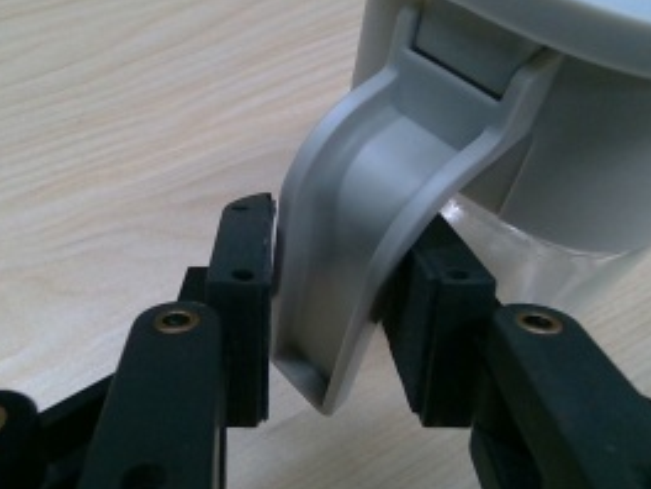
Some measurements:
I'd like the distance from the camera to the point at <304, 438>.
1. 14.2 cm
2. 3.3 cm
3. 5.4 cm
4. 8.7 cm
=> 1.
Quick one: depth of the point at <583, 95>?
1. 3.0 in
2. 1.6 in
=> 1.
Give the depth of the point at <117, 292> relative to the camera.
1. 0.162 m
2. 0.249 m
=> 1.
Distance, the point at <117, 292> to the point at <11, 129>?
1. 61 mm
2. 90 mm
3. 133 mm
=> 2.
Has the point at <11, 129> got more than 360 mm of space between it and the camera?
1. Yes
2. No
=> 2.
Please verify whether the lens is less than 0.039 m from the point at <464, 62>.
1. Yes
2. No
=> 2.
